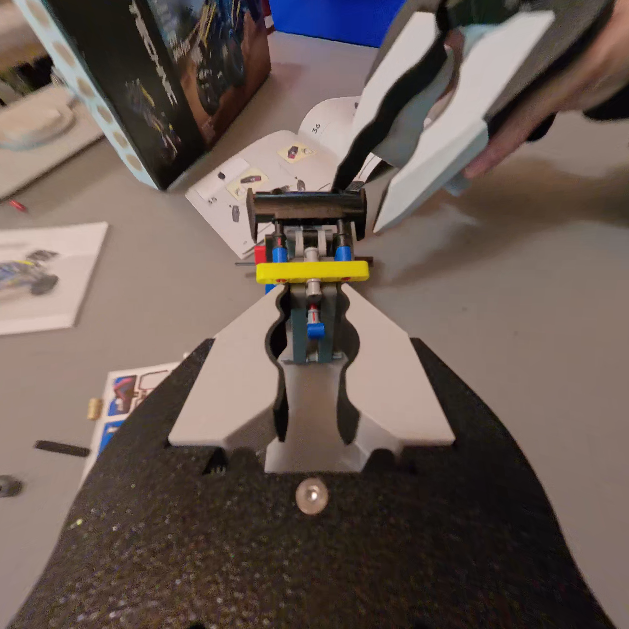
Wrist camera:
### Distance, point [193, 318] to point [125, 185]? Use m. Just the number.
0.182

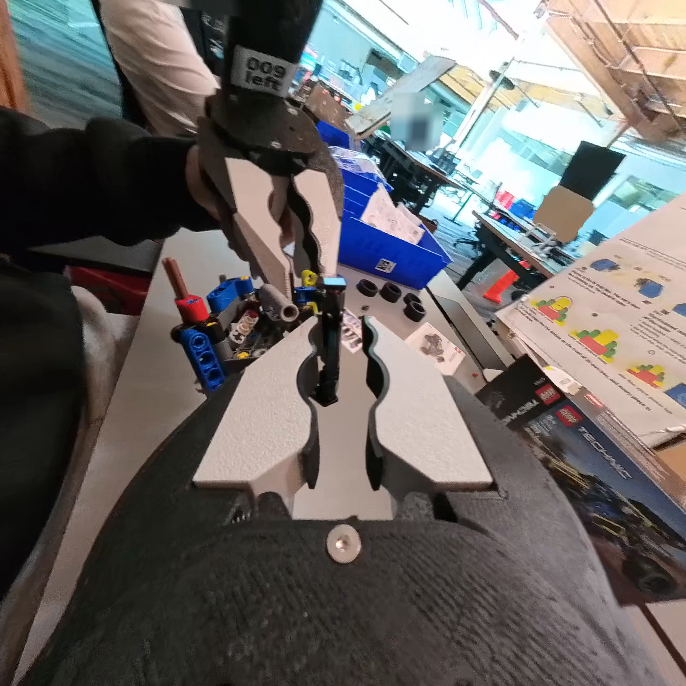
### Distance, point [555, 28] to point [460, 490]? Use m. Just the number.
7.044

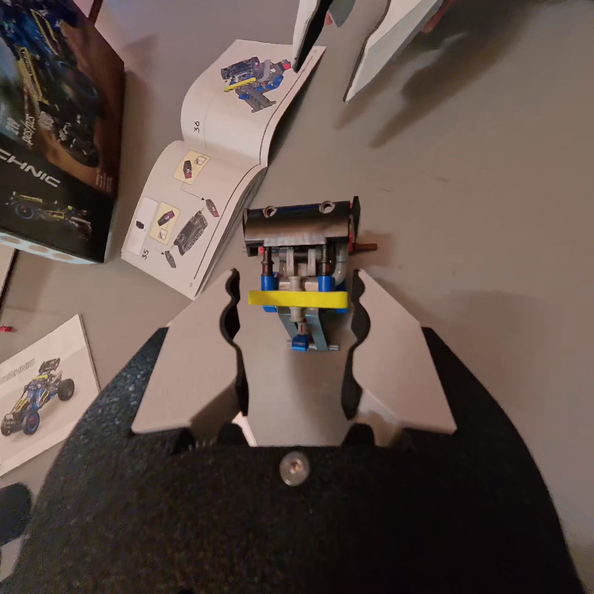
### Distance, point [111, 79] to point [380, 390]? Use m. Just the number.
0.410

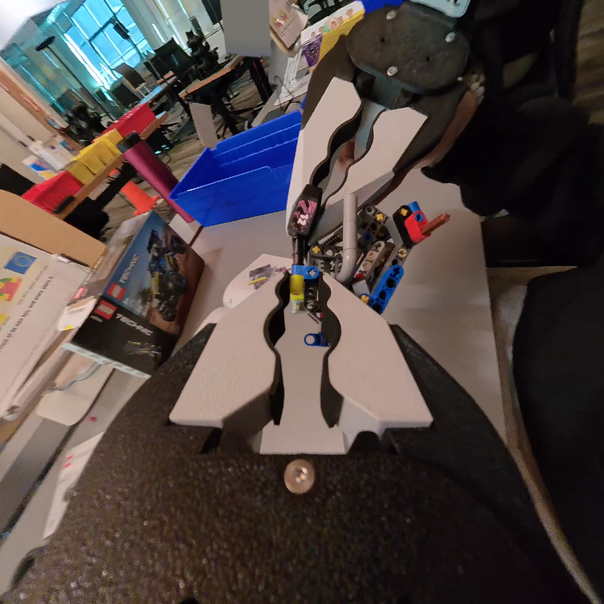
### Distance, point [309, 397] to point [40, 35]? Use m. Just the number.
7.722

